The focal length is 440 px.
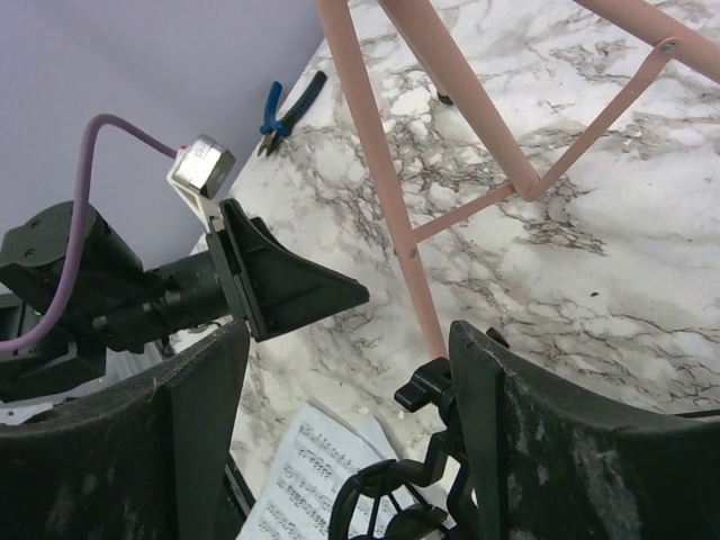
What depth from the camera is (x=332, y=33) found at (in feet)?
0.64

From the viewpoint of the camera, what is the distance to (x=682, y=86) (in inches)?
13.22

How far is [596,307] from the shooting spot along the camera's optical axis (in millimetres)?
319

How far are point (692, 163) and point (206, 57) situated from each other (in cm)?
62.3

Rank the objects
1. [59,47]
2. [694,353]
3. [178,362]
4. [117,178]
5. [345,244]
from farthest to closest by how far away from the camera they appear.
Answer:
[117,178] > [59,47] > [345,244] > [694,353] > [178,362]

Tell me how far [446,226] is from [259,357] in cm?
31.9

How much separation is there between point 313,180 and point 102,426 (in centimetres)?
53.7

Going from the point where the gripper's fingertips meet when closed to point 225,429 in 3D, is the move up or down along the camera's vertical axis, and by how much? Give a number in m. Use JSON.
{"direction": "down", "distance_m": 0.025}

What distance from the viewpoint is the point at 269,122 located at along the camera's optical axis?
0.68 metres

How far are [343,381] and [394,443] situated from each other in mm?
84

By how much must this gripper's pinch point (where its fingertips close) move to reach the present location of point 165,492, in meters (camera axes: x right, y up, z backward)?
(-0.034, -0.025, 0.061)

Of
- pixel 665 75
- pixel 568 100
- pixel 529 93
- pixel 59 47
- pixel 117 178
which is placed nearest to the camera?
pixel 665 75

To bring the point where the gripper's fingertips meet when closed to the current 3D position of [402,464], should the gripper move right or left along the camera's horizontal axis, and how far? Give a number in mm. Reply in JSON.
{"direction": "right", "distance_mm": 21}

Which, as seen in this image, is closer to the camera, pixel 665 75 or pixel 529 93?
pixel 665 75

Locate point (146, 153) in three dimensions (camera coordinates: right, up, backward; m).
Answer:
(-0.324, 0.179, -0.655)

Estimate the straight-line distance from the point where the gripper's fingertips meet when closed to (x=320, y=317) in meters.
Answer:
0.17

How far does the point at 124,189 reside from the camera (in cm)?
65.9

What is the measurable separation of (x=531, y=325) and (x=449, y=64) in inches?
7.97

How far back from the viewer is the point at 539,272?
354 millimetres

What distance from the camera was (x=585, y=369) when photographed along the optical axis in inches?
12.19

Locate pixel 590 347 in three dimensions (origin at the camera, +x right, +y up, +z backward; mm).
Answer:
(162, -53, -313)

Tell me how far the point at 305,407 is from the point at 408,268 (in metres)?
0.25

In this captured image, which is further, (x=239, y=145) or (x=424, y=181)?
(x=239, y=145)

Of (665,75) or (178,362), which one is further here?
(665,75)

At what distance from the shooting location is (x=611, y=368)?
300mm

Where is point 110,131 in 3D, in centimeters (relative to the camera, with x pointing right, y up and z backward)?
(-35.6, 20.0, -61.5)

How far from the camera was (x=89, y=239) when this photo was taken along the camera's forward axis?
0.28 meters
